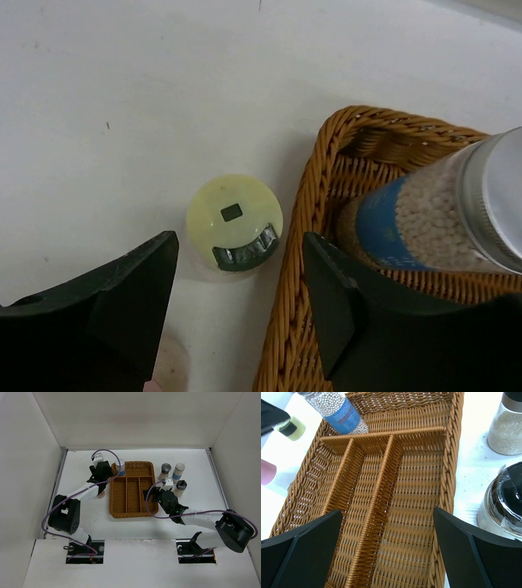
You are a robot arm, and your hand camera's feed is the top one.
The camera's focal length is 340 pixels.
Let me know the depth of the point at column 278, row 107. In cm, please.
Somewhere near 29.5 centimeters.

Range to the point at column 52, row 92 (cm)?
26.8 centimeters, roughly.

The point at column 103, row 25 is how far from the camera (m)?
That's 0.288 meters.

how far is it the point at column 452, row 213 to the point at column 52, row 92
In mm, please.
295 millimeters or so.

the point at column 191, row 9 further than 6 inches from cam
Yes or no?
yes

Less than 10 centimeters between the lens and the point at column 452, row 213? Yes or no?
no

